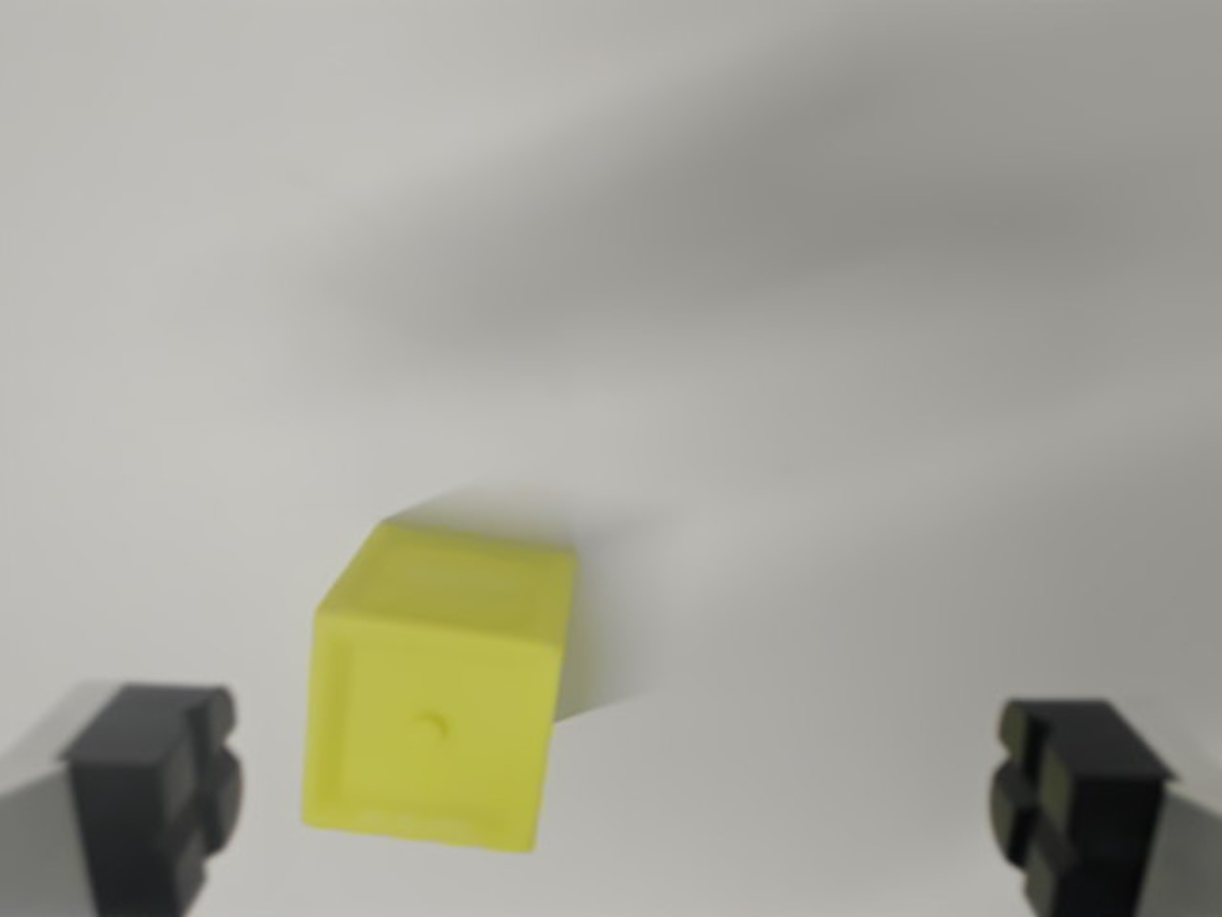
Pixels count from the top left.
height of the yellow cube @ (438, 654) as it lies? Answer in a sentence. It's 5.3 centimetres tall.
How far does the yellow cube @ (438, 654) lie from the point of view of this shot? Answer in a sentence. That's 20.8 centimetres.
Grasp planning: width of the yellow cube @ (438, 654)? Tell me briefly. About 5.3 centimetres.
